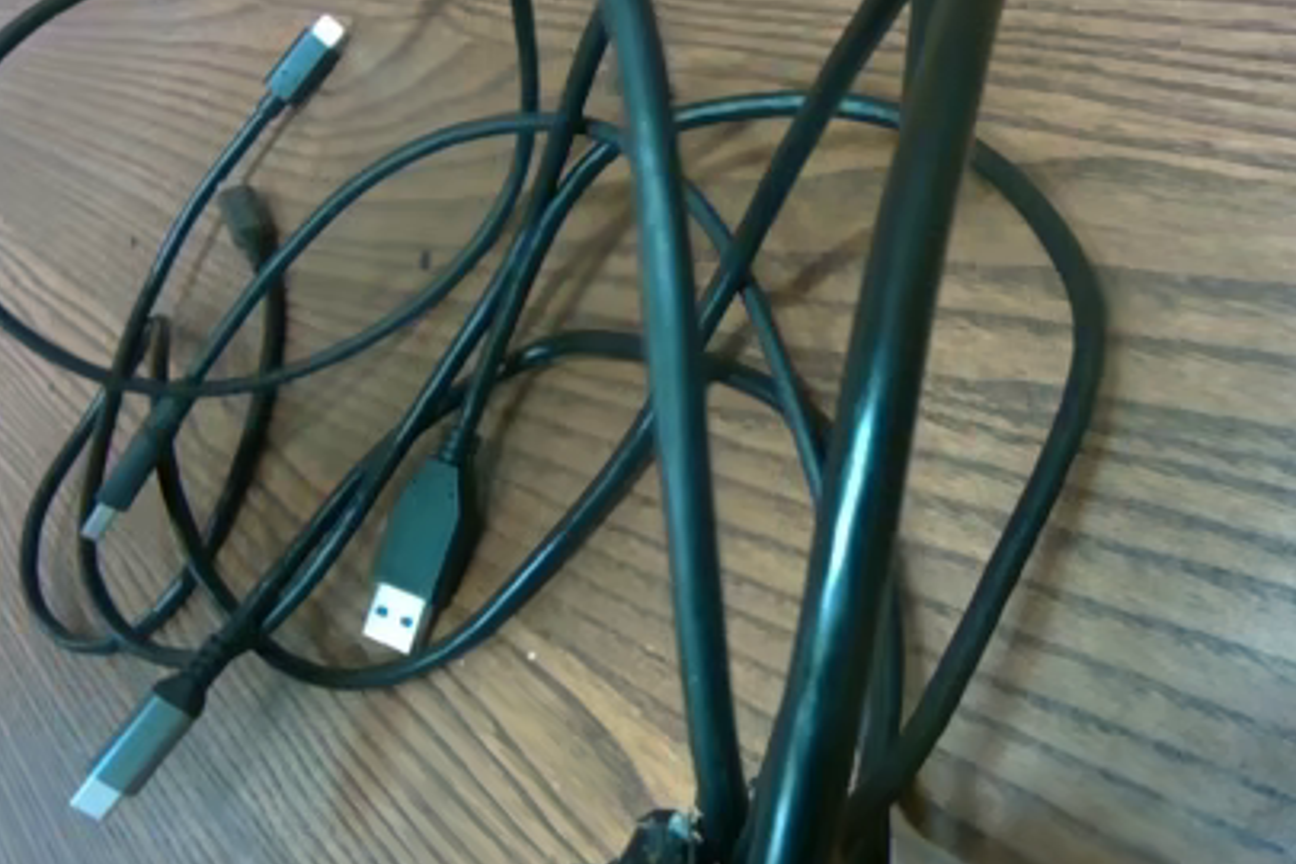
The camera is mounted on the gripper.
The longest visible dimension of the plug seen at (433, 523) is 2 in.
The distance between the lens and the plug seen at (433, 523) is 9 in.
